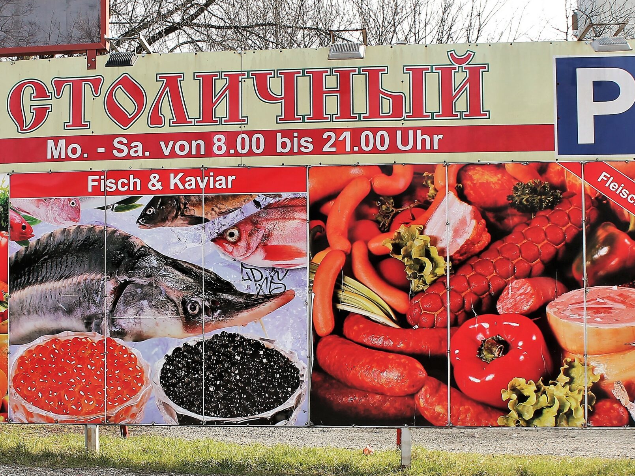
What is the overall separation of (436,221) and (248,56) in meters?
2.48

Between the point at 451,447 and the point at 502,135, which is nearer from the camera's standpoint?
the point at 502,135

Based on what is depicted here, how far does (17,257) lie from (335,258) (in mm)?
3229

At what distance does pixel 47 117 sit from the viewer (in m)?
7.68

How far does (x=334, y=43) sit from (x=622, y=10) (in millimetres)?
12785

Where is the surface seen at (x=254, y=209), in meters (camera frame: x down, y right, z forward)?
(-0.28, -0.62, 7.49)

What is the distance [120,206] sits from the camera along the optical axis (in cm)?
756

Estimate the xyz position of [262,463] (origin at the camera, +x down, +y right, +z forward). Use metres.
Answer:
(2.32, -0.57, 7.88)

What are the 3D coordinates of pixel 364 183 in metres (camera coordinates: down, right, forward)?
(-0.53, 0.45, 7.48)

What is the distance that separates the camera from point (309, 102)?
7.60 m

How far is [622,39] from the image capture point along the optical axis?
7.60 meters

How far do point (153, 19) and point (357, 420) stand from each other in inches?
371

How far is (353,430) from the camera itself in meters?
11.1

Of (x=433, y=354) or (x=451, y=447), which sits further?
(x=451, y=447)

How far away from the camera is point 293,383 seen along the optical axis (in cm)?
742

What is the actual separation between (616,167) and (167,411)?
16.2 feet

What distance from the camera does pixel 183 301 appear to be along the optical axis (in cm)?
746

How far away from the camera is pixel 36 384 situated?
7.57 m

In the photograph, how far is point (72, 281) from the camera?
7563mm

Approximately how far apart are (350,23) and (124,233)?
33.9 feet

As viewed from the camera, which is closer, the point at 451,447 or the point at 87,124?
the point at 87,124
